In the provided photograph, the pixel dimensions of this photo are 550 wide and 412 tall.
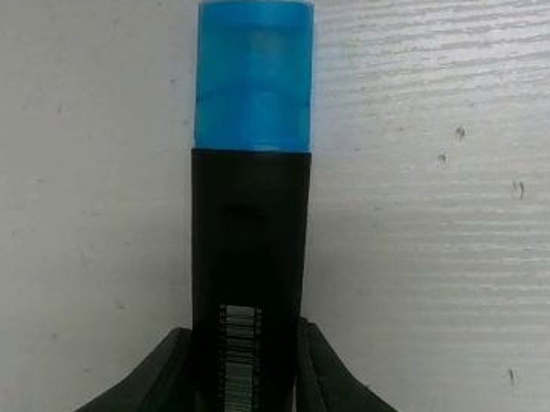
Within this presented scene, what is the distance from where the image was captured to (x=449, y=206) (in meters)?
0.14

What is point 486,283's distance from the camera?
142 mm

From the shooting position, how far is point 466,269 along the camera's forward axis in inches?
5.59

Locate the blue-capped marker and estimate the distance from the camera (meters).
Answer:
(252, 196), 0.132 meters

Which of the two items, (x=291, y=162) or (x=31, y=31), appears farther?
(x=31, y=31)

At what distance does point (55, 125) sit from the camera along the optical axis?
15.5 cm

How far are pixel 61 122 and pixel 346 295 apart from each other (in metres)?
0.08

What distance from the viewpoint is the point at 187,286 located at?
0.501 feet

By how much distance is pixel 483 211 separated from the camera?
5.53 inches

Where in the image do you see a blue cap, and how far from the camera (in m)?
(254, 77), 0.130 m

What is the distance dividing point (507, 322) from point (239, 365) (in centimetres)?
6.4

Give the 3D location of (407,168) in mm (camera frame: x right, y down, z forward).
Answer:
(31, -9, 143)

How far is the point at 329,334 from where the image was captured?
148 mm

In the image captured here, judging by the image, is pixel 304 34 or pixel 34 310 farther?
pixel 34 310

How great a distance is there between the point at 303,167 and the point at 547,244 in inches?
2.33

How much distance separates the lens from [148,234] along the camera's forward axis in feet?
0.50

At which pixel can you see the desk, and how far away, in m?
(541,119), 0.137 m

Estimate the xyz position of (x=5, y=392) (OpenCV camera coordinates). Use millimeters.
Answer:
(-75, 52, 163)

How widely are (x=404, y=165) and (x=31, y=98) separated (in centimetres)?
9.5
